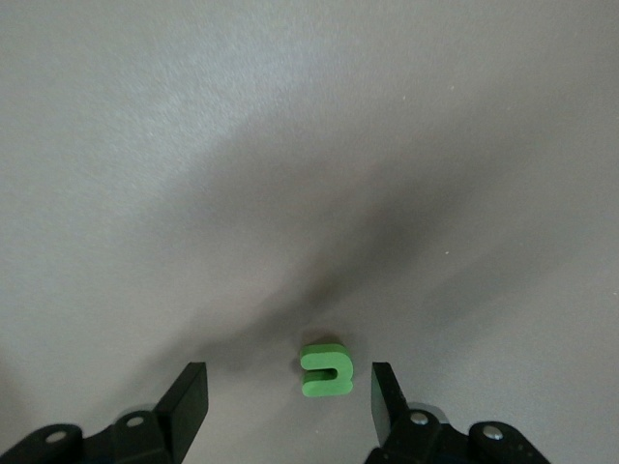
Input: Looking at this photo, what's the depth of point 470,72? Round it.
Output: 15cm.
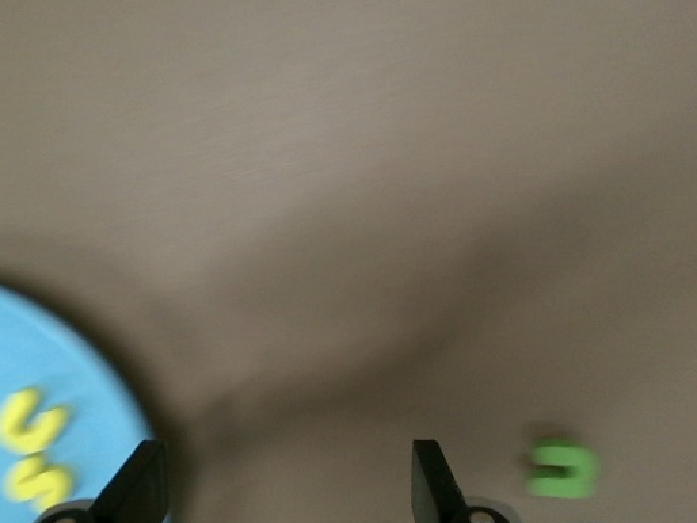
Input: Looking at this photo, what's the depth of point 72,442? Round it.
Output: 22cm.
